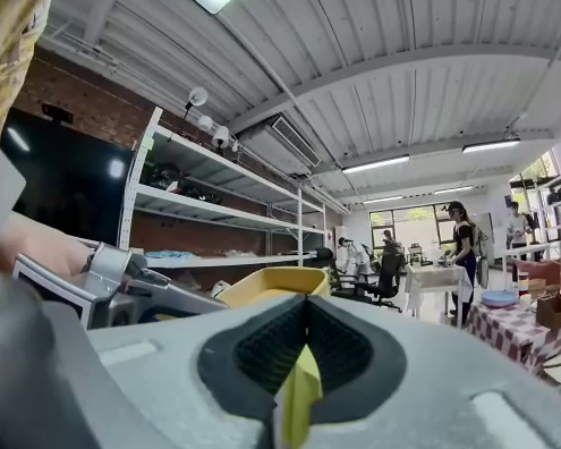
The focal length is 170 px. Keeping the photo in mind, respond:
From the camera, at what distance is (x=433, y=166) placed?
125.38 inches

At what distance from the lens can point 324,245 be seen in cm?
344.0

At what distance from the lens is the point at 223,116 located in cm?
230.5

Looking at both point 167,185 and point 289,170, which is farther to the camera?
point 289,170

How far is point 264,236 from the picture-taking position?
294.0 centimetres

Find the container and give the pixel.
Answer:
(269, 284)

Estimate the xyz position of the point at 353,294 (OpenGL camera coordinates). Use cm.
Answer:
(102.1, -102.6, -226.4)

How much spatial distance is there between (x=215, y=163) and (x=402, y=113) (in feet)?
8.783

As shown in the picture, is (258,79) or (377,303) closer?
(258,79)

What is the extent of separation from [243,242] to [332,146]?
2.375 metres

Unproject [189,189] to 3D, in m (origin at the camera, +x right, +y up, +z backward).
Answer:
(-0.711, 0.258, -1.265)

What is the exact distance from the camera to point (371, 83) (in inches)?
59.27

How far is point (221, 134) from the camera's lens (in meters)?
1.570

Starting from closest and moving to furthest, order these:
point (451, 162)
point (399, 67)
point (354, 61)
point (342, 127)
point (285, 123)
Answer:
point (399, 67) < point (354, 61) < point (285, 123) < point (342, 127) < point (451, 162)

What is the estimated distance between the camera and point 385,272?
7.757 feet

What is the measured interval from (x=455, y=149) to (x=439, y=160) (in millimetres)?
990

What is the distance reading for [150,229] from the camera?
154.1cm

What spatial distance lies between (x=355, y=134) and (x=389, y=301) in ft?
10.758
